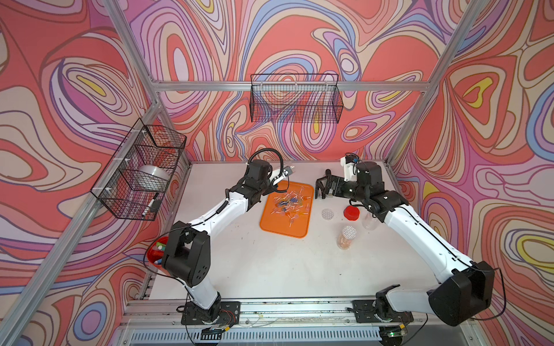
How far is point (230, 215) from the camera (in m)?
0.557
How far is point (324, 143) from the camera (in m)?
1.183
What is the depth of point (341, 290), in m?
0.804
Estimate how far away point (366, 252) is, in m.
0.917
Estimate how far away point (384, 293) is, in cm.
65.7
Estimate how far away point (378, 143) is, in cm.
118.6
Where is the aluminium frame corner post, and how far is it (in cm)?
(412, 116), 102.1 cm
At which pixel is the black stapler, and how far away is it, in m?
(318, 194), 1.058 m
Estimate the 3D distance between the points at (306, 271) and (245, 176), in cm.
46.4
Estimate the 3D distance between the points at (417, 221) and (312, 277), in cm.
47.5
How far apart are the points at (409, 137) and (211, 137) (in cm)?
103.3
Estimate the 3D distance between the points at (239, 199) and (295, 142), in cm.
67.1
